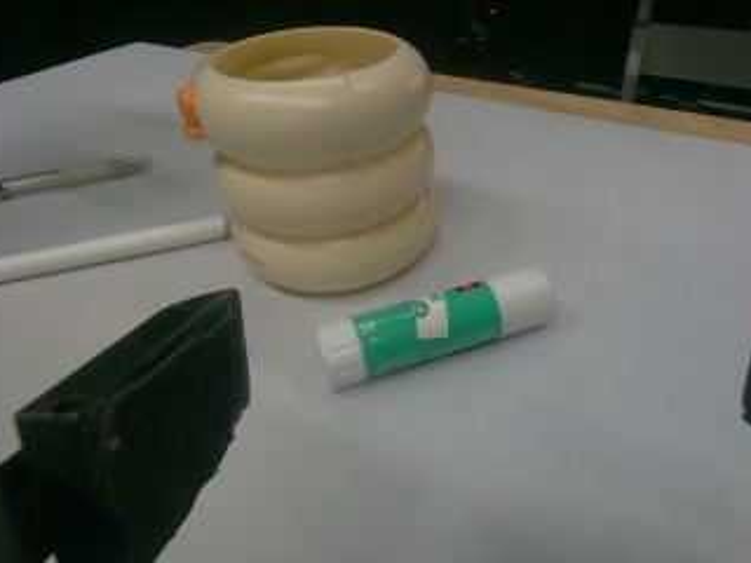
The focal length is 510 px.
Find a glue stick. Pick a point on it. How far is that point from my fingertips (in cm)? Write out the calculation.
Where the fingertips would meet: pixel (482, 320), depth ~ 11.2 cm
Glue stick: pixel (397, 336), depth ~ 19.2 cm
Forward = object depth - fingertip depth = 19.2 - 11.2 = 8.0 cm
Right of the fingertips ~ -2.5 cm
Down from the fingertips ~ 1.2 cm
Total distance = sqrt(forward**2 + right**2 + down**2) = sqrt(8.0**2 + (-2.5)**2 + 1.2**2) = 8.5 cm
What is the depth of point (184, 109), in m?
0.200
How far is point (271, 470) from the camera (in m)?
0.174
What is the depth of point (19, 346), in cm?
22.3
